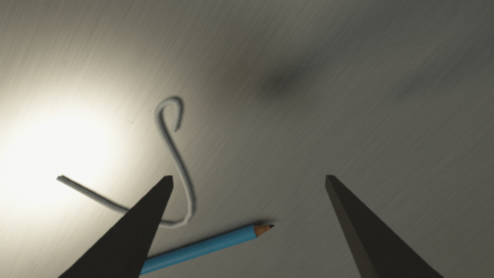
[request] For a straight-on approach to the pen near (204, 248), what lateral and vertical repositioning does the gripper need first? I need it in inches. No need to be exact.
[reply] Left: 1 inch, down: 3 inches
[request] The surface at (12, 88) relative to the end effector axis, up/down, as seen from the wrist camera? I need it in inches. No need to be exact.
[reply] Up: 1 inch
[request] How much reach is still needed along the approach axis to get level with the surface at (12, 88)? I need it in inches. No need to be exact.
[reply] 2 inches
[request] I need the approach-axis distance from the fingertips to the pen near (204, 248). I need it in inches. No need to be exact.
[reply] 2 inches
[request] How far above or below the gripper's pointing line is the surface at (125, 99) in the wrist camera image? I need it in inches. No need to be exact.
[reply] Up: 1 inch
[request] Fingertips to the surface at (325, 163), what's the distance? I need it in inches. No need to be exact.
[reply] 3 inches
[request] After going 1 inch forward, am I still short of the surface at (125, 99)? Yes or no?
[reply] Yes
